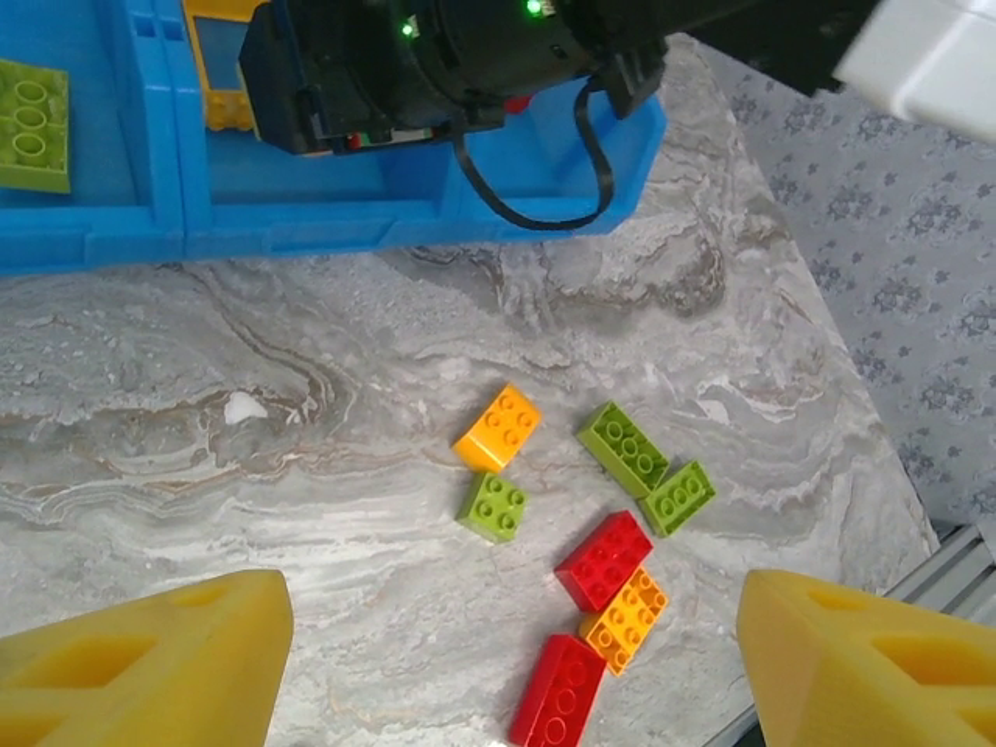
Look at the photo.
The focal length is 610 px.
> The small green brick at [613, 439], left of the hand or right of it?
Right!
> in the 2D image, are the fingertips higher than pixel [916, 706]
Yes.
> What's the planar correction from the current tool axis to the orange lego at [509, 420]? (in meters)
The sideways and vertical offset from the gripper's axis to the orange lego at [509, 420] is 0.002 m left and 0.123 m down.
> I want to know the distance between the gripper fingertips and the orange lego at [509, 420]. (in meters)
That's about 0.297 m.
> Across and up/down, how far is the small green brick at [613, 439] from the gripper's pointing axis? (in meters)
Go 0.070 m right and 0.150 m down.
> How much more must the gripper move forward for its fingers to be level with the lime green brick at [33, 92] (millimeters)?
Close to 273 mm.
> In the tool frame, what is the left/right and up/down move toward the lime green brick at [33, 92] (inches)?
Move the gripper 9.8 in left and 2.7 in up.
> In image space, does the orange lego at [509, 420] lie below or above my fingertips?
The orange lego at [509, 420] appears above the fingertips in the image.
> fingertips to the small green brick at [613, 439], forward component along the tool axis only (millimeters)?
Something like 292 mm.
